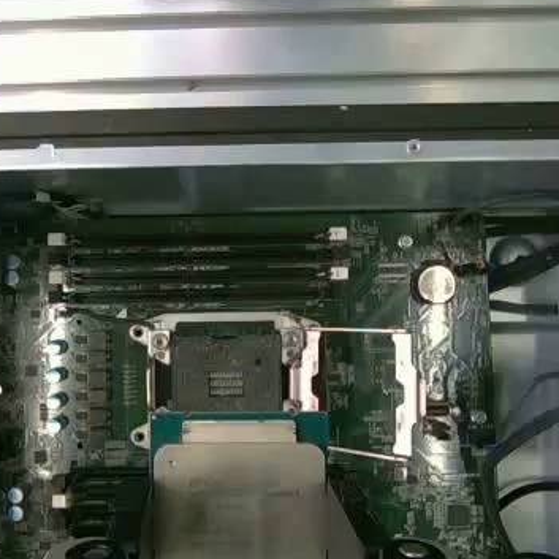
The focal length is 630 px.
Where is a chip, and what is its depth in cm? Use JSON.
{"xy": [238, 518], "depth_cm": 15.7}
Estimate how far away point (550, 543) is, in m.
0.340
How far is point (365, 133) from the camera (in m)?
0.196
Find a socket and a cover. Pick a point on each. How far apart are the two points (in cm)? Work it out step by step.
Socket: at (230, 361), depth: about 33.5 cm
Cover: at (404, 395), depth: about 29.3 cm
Gap in the image plane: about 8.0 cm
Depth gap = 33.5 - 29.3 = 4.2 cm
Straight-line distance = sqrt(gap in the image plane^2 + depth gap^2) = sqrt(8.0^2 + 4.2^2) = 9.0 cm
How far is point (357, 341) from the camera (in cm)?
33.8
